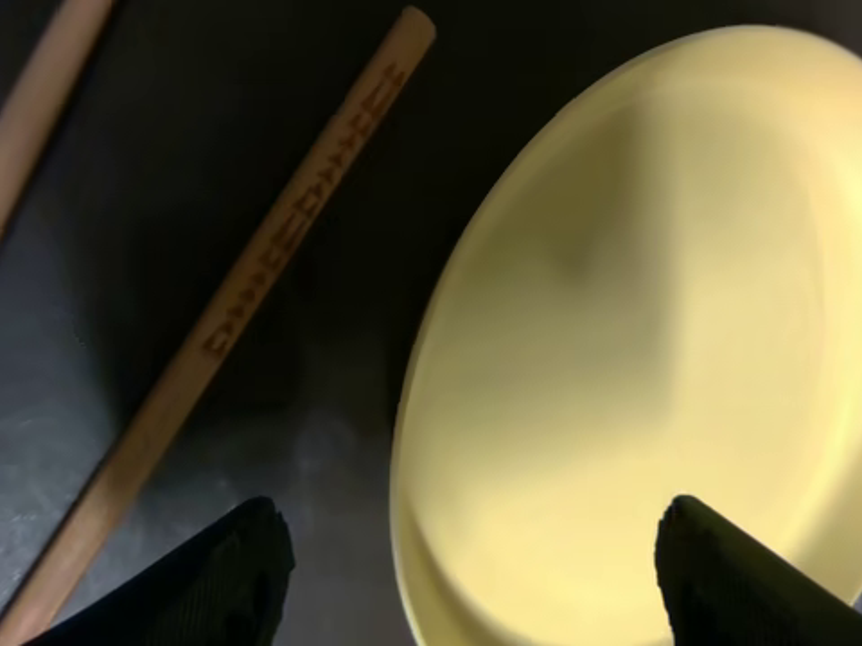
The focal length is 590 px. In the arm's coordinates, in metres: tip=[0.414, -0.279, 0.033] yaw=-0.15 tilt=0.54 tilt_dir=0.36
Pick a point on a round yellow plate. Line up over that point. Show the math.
Round yellow plate: at (695, 323)
Spot straight below the gripper: (387, 452)
Error right in the picture ≈ 0.086 m
Error up in the picture ≈ 0.021 m
Picture right, in the arm's axes = (cos(yaw), sin(yaw)) = (cos(-0.15), sin(-0.15)) = (0.989, -0.149)
Picture up, in the arm's axes = (-sin(yaw), cos(yaw)) = (0.149, 0.989)
Move = error right × picture right + error up × picture up = 0.086 × (0.989, -0.149) + 0.021 × (0.149, 0.989) = (0.088, 0.008) m
New position = tip + move = (0.414, -0.279) + (0.088, 0.008) = (0.502, -0.271) m
Length of the move = √(0.088² + 0.008²) = 0.088 m
Already lined up (within 0.02 m)? 0.088 ≥ 0.02, so no
